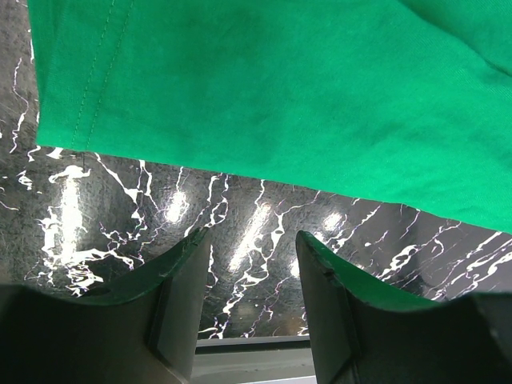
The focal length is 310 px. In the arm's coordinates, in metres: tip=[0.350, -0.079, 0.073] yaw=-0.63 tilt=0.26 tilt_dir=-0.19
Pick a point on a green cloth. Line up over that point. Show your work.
Green cloth: at (369, 99)
Spot straight below the gripper: (235, 173)
Error right in the picture ≈ 0.072 m
Error up in the picture ≈ 0.041 m
Picture right, in the arm's axes = (cos(yaw), sin(yaw)) = (cos(-0.63), sin(-0.63)) = (0.808, -0.589)
Picture up, in the arm's axes = (-sin(yaw), cos(yaw)) = (0.589, 0.808)
Move = error right · picture right + error up · picture up = 0.072 · (0.808, -0.589) + 0.041 · (0.589, 0.808) = (0.082, -0.009) m
Target = tip + move = (0.350, -0.079) + (0.082, -0.009) = (0.432, -0.088) m
Length of the move = √(0.082² + (-0.009)²) = 0.082 m
Already lined up (within 0.02 m)? 0.082 ≥ 0.02, so no
